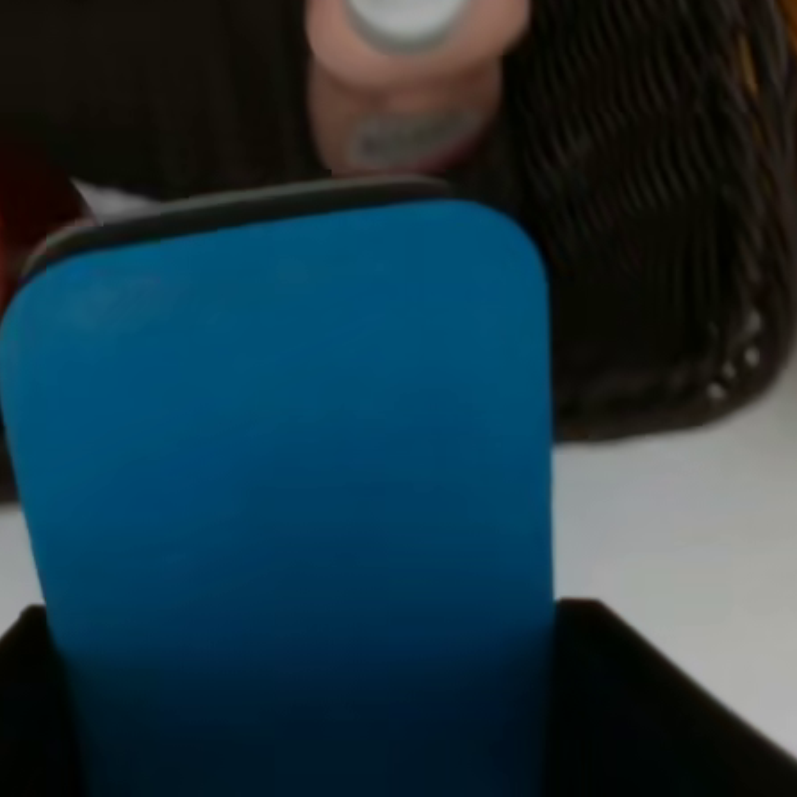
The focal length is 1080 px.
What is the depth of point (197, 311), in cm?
10.3
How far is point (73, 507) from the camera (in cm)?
10.8
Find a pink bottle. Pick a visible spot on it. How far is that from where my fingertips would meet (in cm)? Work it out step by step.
Where the fingertips would meet: at (313, 639), depth ≈ 12.4 cm
Pink bottle: at (414, 22), depth ≈ 22.0 cm
Ahead = object depth − fingertip depth = 22.0 − 12.4 = 9.6 cm
Right of the fingertips ≈ 2.3 cm
Down from the fingertips ≈ -10.2 cm
Distance = √(ahead² + right² + down²) = √(9.6² + 2.3² + (-10.2)²) = 14.2 cm
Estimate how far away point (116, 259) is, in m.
0.101
